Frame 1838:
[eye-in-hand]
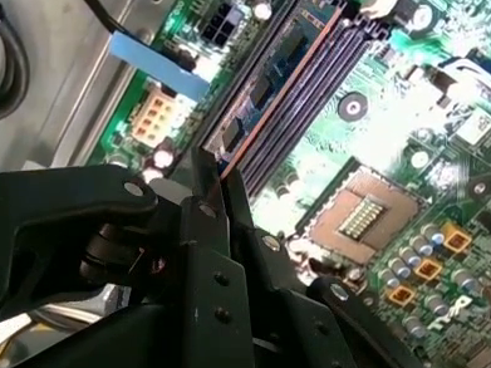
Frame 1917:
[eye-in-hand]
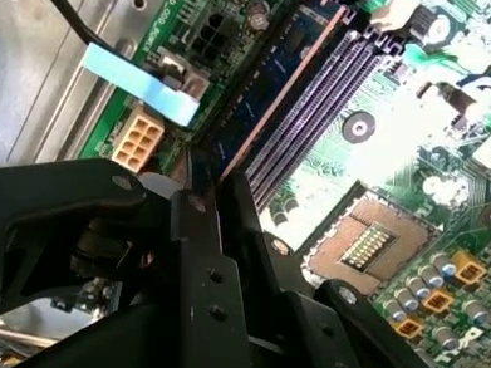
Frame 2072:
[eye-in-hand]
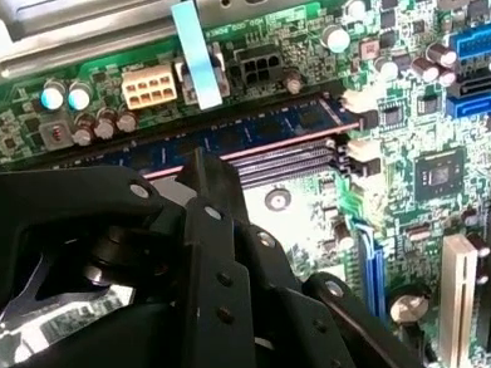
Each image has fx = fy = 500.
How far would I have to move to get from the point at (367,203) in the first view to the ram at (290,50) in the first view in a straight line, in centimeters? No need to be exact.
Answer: 8 cm
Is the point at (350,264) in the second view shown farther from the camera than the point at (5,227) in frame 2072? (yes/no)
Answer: yes
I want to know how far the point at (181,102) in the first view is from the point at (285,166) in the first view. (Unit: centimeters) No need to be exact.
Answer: 6 cm
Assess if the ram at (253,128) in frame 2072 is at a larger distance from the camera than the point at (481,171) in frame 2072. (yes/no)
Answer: no
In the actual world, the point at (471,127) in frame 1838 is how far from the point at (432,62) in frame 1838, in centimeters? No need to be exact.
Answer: 4 cm
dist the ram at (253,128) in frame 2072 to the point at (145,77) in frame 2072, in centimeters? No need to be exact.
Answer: 4 cm
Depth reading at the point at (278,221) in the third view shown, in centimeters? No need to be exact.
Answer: 23 cm
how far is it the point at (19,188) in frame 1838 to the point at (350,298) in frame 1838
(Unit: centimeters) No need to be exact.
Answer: 8 cm
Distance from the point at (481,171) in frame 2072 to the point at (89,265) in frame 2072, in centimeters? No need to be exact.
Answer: 19 cm
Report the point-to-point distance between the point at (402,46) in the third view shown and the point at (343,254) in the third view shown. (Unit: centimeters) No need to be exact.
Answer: 10 cm
